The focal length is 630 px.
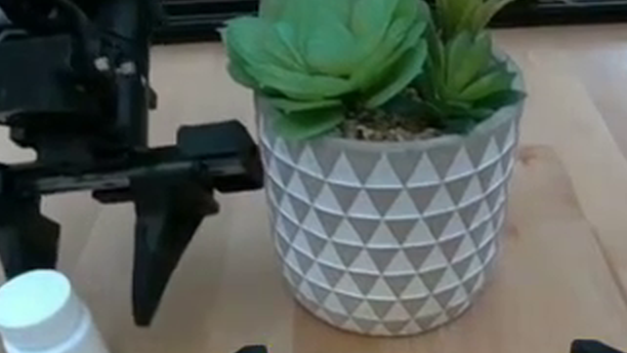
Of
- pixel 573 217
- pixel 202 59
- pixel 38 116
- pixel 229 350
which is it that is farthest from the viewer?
pixel 202 59

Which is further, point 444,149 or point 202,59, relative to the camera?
point 202,59

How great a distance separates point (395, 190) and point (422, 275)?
0.055 metres

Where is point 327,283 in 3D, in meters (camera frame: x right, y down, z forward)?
(0.007, 0.056, 0.323)

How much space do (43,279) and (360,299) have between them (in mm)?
151

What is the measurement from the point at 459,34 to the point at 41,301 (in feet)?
0.742

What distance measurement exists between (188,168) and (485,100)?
147 mm

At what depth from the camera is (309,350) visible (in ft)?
1.090

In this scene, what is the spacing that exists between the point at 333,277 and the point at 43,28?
0.180 metres

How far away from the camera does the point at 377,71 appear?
0.267m

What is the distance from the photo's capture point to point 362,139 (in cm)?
27.6

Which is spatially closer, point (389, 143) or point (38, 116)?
point (389, 143)

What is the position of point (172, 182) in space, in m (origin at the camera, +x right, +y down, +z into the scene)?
(-0.070, 0.004, 0.324)

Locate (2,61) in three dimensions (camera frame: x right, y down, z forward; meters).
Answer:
(-0.136, -0.049, 0.295)

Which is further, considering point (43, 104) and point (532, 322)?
point (532, 322)

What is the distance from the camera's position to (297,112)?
27.9cm

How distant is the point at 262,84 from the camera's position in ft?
0.896

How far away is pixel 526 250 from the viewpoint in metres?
0.380

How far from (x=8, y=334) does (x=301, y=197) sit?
14.2cm

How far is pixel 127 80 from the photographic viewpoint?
1.104ft

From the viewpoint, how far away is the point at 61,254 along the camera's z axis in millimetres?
416

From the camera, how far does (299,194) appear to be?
297 mm

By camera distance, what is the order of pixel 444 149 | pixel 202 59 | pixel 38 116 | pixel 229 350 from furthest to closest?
pixel 202 59 → pixel 229 350 → pixel 38 116 → pixel 444 149
